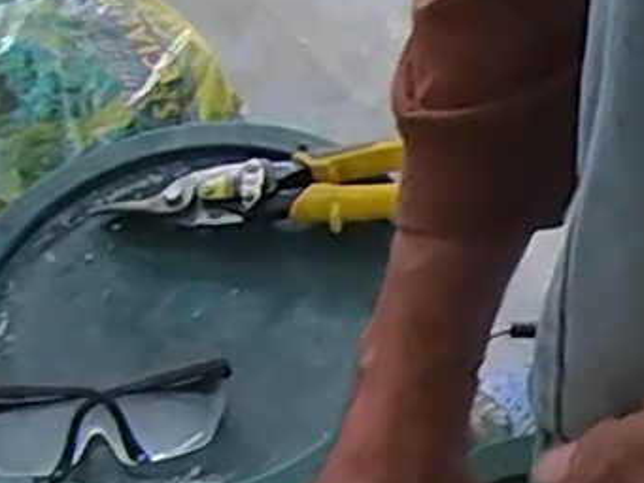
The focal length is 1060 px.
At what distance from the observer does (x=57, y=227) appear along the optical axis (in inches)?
27.98

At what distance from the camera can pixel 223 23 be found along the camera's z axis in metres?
1.321

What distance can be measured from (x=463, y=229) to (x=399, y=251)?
0.026m

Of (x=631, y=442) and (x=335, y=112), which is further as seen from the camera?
(x=335, y=112)

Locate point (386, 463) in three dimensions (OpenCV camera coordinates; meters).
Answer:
(0.024, 0.082, 0.390)

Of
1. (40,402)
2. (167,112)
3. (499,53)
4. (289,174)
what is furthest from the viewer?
(167,112)

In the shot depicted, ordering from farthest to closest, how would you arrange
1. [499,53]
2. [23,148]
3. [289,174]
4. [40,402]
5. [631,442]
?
1. [23,148]
2. [289,174]
3. [40,402]
4. [499,53]
5. [631,442]

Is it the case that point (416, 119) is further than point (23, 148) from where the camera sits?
No

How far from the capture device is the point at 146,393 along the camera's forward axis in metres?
0.604

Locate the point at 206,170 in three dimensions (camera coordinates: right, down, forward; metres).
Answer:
(-0.075, -0.046, 0.705)

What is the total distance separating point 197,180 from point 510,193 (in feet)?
1.151

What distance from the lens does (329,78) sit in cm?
130.6

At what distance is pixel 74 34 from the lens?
1.173m

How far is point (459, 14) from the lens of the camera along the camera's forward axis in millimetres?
360

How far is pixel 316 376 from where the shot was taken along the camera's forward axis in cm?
61.7

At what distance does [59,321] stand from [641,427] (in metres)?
0.471

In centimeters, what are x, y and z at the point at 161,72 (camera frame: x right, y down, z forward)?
(-17.5, -18.5, 118.8)

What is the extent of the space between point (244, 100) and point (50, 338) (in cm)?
62.5

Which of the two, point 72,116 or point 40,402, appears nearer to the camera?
point 40,402

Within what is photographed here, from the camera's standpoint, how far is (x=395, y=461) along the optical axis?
15.29 inches

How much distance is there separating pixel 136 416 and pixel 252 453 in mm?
67

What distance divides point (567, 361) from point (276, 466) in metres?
0.290

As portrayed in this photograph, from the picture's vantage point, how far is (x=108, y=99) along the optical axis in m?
1.134
